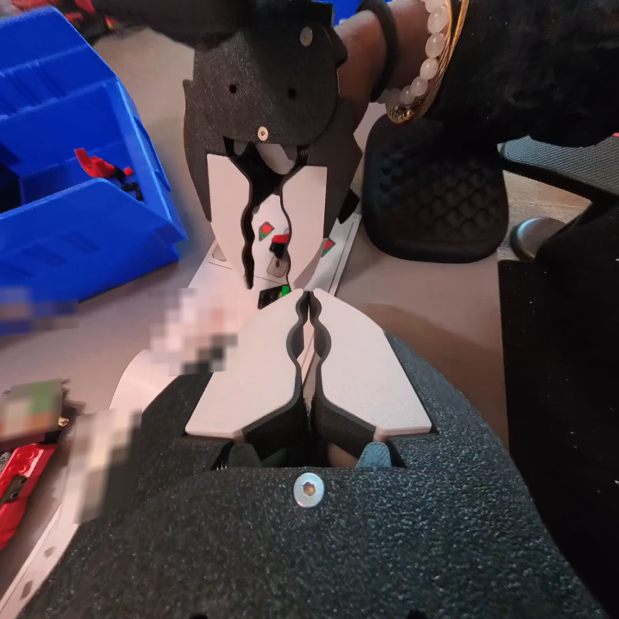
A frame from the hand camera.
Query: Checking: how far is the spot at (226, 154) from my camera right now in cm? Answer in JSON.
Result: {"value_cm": 14.9}
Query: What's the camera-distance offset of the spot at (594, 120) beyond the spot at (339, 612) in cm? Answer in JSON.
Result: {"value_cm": 16.9}
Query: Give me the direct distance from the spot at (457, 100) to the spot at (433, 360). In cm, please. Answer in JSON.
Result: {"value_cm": 19.1}
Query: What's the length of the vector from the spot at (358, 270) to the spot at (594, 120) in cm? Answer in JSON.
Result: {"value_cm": 21.7}
